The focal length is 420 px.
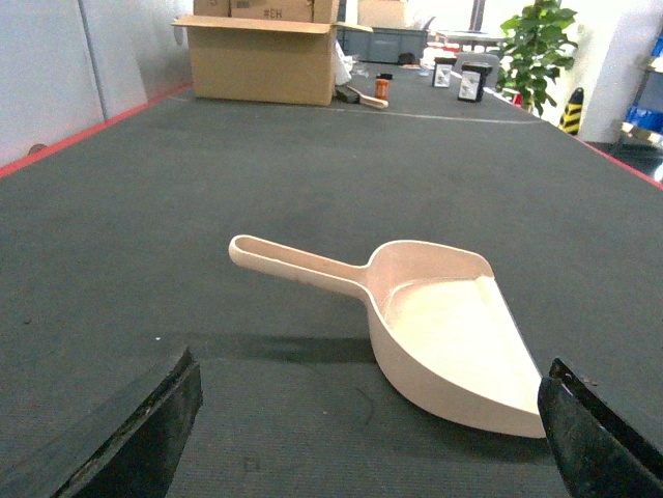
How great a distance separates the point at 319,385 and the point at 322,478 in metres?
0.08

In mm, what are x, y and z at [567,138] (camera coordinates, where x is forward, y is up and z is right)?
(1195, 344, 656)

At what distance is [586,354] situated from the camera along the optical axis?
40.2 cm

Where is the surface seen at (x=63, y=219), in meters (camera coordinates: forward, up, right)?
(0.602, 0.055, -0.403)

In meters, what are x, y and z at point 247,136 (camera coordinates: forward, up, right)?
(1.058, 0.308, -0.238)

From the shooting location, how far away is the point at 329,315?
0.43 m

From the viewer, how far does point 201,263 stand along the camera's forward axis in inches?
20.24

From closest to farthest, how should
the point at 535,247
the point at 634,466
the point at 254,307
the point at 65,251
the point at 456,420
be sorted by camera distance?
the point at 634,466, the point at 456,420, the point at 254,307, the point at 65,251, the point at 535,247

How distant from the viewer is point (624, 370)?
1.260 ft

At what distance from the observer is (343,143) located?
1.04 meters

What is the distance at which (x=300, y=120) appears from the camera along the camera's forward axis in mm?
1249

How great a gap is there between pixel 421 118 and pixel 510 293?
3.302ft

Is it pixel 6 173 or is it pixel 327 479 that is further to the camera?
pixel 6 173

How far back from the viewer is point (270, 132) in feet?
3.65

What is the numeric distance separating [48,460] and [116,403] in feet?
0.05

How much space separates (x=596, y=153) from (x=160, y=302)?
110.6cm

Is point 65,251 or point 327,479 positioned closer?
point 327,479

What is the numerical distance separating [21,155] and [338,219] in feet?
2.27

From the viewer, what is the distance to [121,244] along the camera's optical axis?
1.789 ft

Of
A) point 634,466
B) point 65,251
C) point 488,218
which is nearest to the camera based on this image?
point 634,466

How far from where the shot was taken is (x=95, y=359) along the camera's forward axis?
1.197 feet

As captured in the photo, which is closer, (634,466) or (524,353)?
(634,466)

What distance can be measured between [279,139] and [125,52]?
0.59 metres
